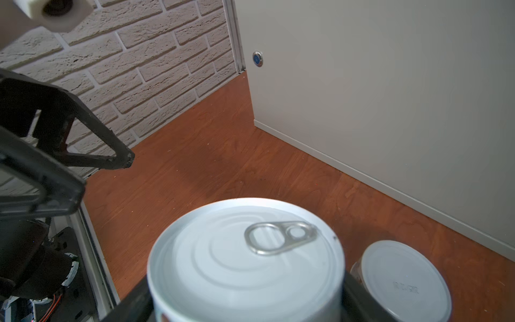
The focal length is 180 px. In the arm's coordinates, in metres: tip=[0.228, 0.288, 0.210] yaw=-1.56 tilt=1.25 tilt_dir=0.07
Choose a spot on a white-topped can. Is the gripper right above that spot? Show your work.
White-topped can: at (226, 262)
Where the gripper would land: (244, 260)
Error right in the picture ≈ -0.002 m
Error up in the picture ≈ -0.008 m
Picture right, in the arm's axes = (cos(yaw), sin(yaw)) = (cos(-1.56), sin(-1.56)) = (0.011, -1.000)
Picture up, in the arm's axes = (-sin(yaw), cos(yaw)) = (1.000, 0.011)
Move = error right × picture right + error up × picture up = -0.002 × (0.011, -1.000) + (-0.008) × (1.000, 0.011) = (-0.008, 0.002) m
New position = tip + move = (0.228, 0.288) + (-0.008, 0.002) = (0.220, 0.290) m
Length of the move = √((-0.008)² + 0.002²) = 0.008 m
Lined up (within 0.02 m)? 0.008 < 0.02, so yes
